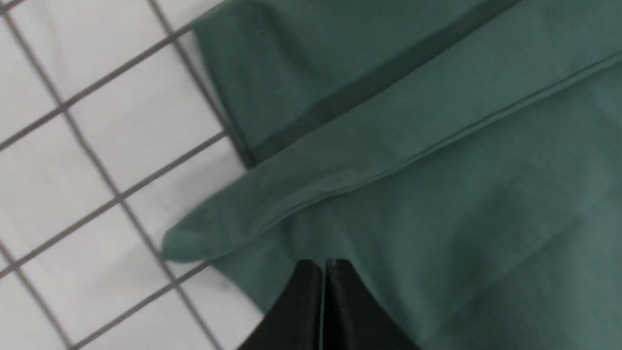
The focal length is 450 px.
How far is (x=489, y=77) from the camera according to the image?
0.17m

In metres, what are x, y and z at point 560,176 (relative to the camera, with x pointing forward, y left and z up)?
(0.172, -0.096, 0.000)

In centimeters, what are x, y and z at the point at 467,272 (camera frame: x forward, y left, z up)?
(17.7, -6.2, -3.9)

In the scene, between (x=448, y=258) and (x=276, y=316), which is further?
(x=448, y=258)

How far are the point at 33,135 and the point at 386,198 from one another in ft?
0.45

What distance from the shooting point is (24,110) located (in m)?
0.17

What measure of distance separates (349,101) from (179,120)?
0.07 meters

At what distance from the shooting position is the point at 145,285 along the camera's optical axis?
0.18 m

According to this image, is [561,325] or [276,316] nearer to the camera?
[276,316]

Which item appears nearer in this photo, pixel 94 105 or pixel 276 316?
pixel 276 316

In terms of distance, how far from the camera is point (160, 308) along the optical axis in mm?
178

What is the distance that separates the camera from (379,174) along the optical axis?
0.571 feet

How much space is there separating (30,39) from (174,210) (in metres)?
0.08

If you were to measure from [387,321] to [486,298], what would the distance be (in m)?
0.11

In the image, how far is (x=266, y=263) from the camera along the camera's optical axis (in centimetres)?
17.7

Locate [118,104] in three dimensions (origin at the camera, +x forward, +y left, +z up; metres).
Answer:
(0.169, 0.072, 0.026)

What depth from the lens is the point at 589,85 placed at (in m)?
0.17

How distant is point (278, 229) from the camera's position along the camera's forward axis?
17.6 cm

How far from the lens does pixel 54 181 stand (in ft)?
0.56

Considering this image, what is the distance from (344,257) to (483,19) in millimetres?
104

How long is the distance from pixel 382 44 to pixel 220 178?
80 millimetres
